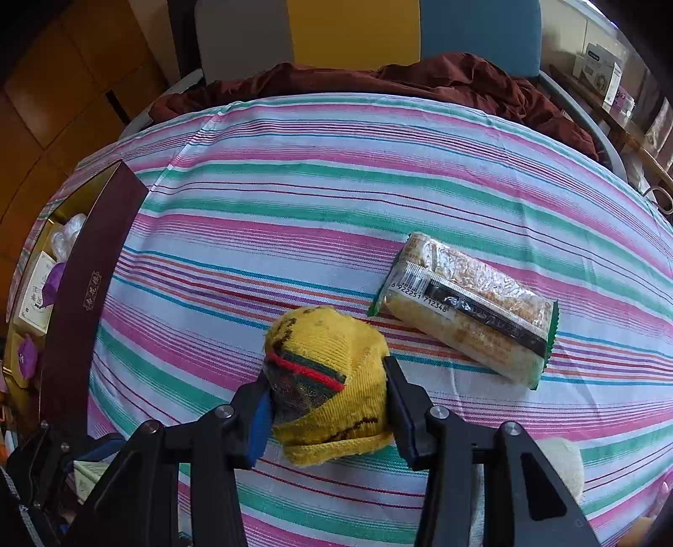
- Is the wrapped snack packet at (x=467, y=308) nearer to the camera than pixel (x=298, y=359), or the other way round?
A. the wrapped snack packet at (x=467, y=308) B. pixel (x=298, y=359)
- B
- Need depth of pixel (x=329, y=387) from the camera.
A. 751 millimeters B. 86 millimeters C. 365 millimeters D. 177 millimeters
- B
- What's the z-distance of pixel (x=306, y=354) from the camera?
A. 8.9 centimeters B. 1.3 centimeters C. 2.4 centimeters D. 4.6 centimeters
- A
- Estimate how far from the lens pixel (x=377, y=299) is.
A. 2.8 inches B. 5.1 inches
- B
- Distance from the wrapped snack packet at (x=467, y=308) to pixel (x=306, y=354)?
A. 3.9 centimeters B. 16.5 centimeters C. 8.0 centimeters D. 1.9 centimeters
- C
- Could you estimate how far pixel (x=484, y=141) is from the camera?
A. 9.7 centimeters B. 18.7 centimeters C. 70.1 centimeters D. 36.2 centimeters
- B
